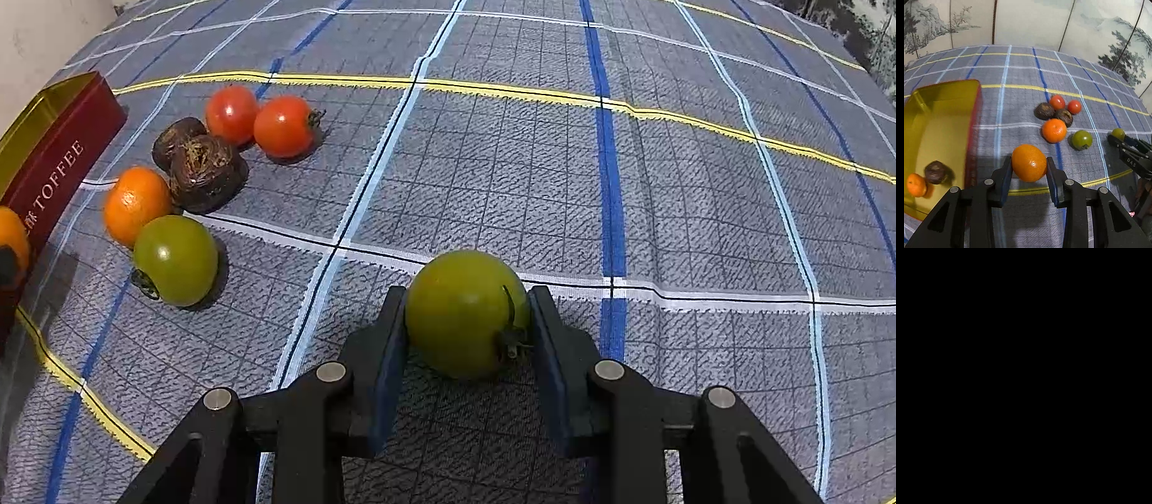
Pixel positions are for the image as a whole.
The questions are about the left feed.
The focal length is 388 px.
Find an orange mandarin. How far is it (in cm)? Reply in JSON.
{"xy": [136, 205], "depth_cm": 12.6}
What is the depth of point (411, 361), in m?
0.115
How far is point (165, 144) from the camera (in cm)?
16.2
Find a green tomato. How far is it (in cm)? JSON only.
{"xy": [464, 314], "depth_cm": 9.3}
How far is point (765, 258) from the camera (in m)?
0.130
